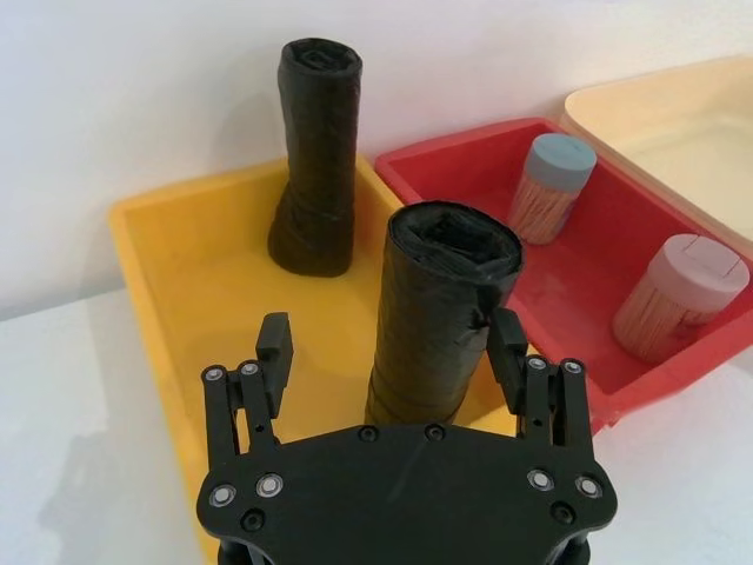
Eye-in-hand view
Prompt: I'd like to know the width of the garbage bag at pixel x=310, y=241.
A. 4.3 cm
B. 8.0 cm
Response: A. 4.3 cm

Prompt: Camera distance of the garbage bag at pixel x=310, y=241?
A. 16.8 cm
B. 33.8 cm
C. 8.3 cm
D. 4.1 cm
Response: B. 33.8 cm

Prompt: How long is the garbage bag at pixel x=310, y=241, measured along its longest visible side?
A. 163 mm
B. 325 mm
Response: A. 163 mm

